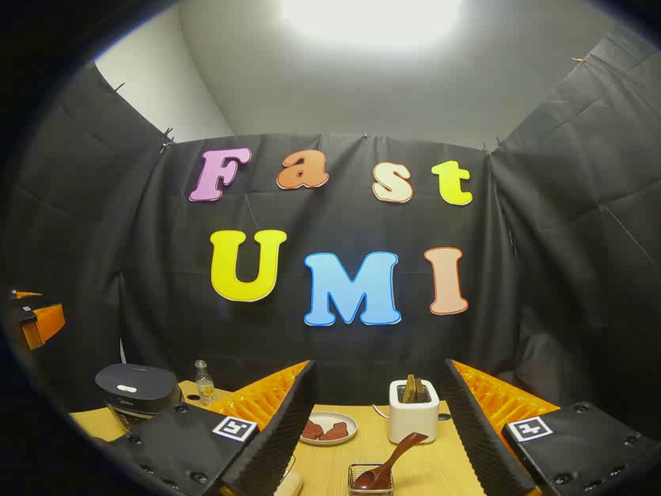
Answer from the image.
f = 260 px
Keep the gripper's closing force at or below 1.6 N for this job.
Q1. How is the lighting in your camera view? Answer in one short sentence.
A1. The scene is well lit, with a very bright, overexposed light at the top.

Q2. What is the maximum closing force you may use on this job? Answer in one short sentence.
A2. The maximum closing force is 1.6 N.

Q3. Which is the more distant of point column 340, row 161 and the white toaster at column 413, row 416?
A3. point column 340, row 161

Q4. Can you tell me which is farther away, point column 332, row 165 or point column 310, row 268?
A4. point column 332, row 165

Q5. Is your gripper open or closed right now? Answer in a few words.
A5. It is open.

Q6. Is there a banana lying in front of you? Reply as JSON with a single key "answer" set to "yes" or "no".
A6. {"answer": "no"}

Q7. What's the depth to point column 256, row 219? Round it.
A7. 41 inches

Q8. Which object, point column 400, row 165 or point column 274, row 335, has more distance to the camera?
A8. point column 400, row 165

